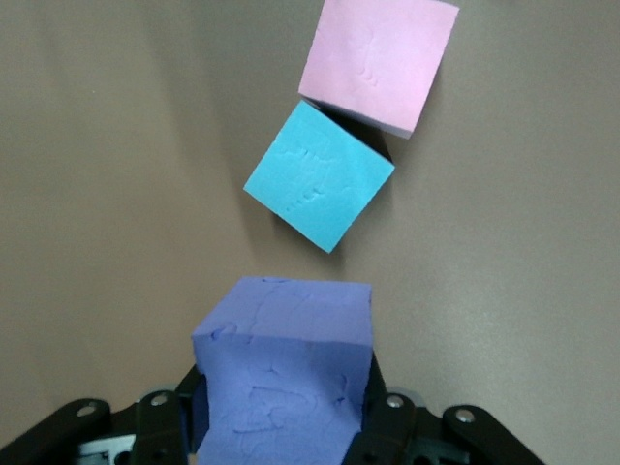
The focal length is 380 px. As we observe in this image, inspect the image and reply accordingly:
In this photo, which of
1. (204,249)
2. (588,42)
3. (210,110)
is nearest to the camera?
(588,42)

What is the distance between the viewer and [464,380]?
269 millimetres

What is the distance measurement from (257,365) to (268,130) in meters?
0.18

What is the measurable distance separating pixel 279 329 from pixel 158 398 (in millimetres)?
42

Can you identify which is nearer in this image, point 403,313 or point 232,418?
point 232,418

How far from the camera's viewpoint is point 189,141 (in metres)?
0.27

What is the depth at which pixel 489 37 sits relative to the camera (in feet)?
0.73

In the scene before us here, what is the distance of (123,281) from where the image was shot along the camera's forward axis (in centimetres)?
30.9

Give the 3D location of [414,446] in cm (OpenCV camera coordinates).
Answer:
(2.8, 5.7, 10.1)

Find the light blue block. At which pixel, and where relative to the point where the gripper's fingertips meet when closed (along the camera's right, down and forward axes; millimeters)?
(319, 174), offset (14, -95, 37)

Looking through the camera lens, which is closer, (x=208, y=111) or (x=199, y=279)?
(x=208, y=111)

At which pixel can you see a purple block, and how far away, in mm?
[283,379], 124 mm

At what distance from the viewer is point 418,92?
182 mm

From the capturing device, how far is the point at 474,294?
0.26m

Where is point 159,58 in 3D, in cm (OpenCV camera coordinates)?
(-10.9, -12.7, 26.5)

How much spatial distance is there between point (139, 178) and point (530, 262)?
286 mm

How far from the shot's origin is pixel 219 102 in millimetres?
263

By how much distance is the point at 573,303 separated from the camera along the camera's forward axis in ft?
0.80

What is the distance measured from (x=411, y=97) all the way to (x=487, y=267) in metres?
0.13
